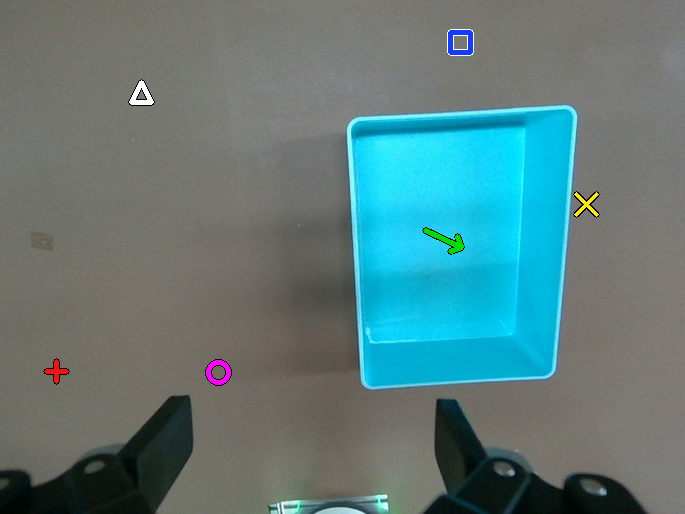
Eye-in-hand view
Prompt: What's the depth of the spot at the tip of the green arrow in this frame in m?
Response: It's about 0.566 m away.

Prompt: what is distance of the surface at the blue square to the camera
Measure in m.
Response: Maybe 0.499 m.

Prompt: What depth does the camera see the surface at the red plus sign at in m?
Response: 0.615 m, roughly.

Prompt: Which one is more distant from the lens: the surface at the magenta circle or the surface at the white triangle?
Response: The surface at the magenta circle is deeper.

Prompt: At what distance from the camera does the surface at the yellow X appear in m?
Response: About 0.552 m.

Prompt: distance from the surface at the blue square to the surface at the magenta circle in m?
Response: Just about 0.555 m.

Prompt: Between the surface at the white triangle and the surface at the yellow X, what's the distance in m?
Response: They're about 0.596 m apart.

